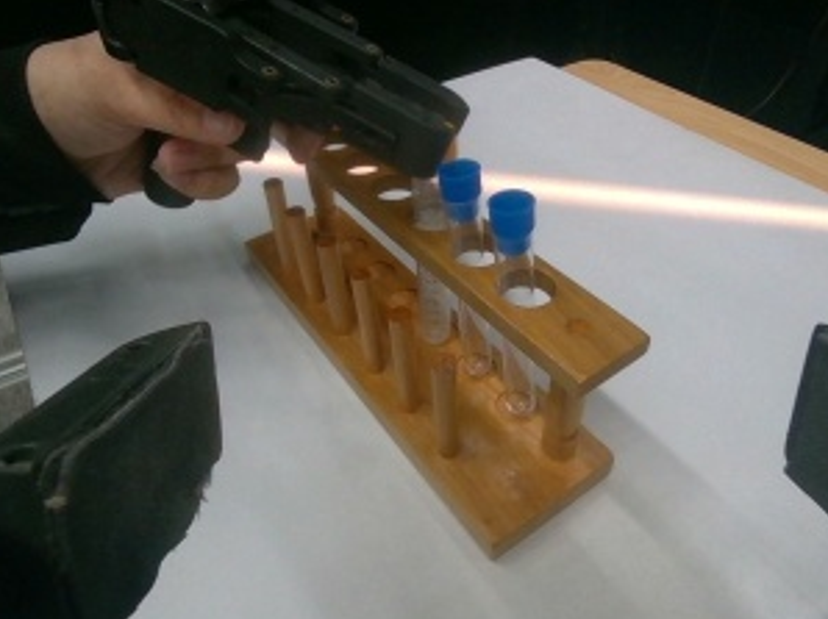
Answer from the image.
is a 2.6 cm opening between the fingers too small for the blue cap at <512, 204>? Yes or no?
no

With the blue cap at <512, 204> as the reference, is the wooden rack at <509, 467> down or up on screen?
down

